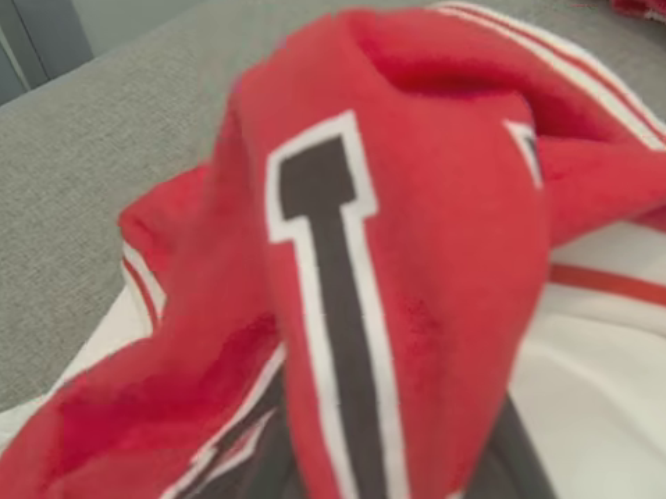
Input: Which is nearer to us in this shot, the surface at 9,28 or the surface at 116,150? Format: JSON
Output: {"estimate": "surface at 116,150"}
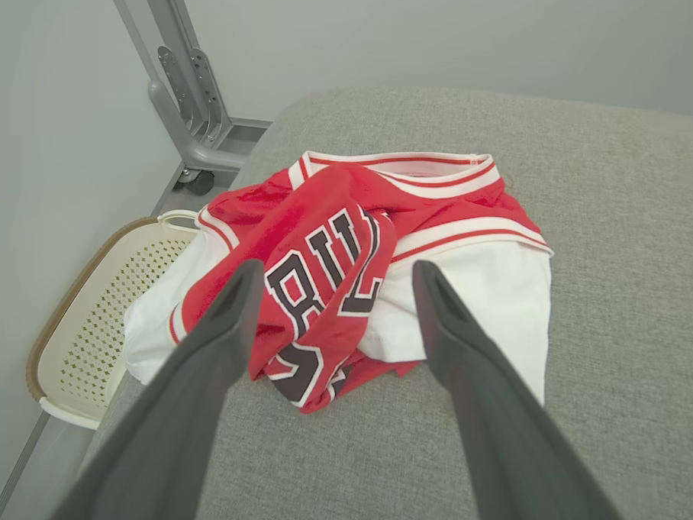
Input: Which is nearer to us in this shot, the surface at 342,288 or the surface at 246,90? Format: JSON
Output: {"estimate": "surface at 342,288"}
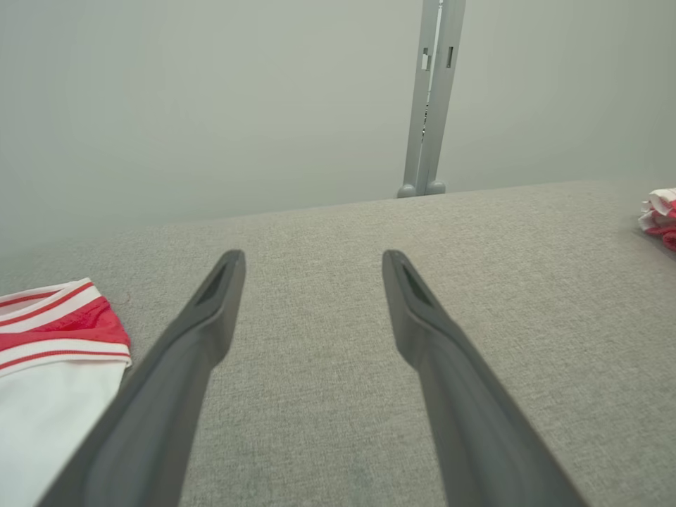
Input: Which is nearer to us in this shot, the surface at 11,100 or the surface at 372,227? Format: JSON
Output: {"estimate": "surface at 372,227"}
